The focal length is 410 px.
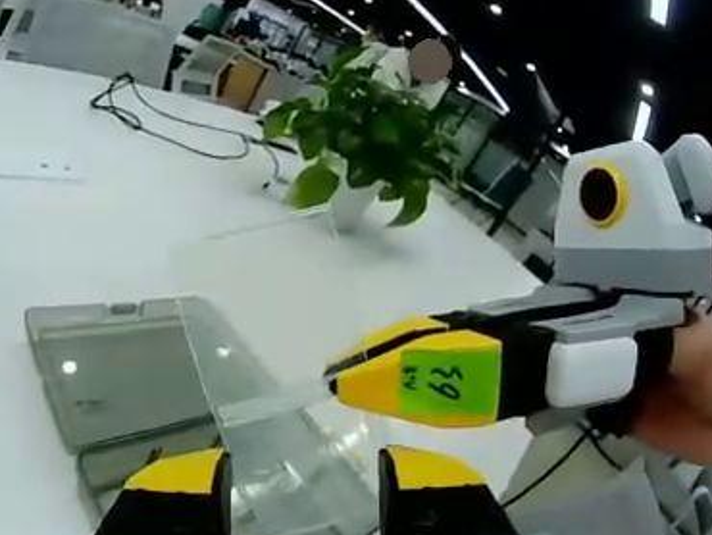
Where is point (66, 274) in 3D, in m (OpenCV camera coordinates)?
(-0.253, 0.005, 0.291)

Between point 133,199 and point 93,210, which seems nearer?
point 93,210

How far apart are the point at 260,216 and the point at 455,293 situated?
1.427 ft

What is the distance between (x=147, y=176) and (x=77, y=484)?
1.516ft

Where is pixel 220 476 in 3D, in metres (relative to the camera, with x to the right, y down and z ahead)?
(-0.032, 0.052, 0.086)

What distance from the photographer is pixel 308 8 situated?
4.670m

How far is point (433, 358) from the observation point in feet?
0.362

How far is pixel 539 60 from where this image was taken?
13.888 feet

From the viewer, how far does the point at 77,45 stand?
75.2 centimetres

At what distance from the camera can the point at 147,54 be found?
0.945 meters

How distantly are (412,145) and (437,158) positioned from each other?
5.5cm

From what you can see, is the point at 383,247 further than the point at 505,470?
Yes

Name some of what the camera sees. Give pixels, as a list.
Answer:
- long clear divider [264,318]

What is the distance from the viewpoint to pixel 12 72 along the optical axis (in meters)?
0.560

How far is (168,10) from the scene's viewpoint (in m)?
3.036

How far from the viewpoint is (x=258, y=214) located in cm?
62.2

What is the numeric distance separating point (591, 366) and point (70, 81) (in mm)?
1020

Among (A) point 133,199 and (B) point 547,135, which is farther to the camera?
(B) point 547,135
